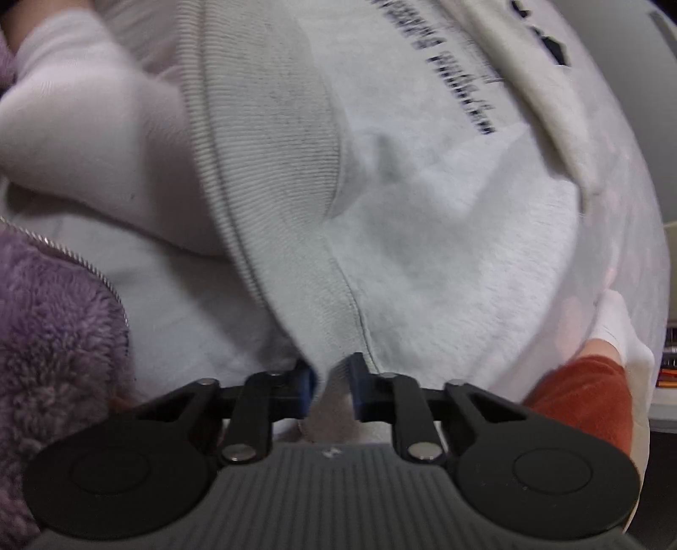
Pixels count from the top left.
Measured point to point, the surface at 496,239 and the surface at 211,290 are 19.1 cm apart.
The estimated depth of the surface at 159,67 from the camera is 11.9 cm.
The surface at 149,351 and the surface at 73,207 are 8.4 cm apart.
distance from the surface at 159,67 to the sweatshirt @ 422,211 is roughly 17.4 cm
The image puts the surface at 211,290 at a depth of 13.8 cm.
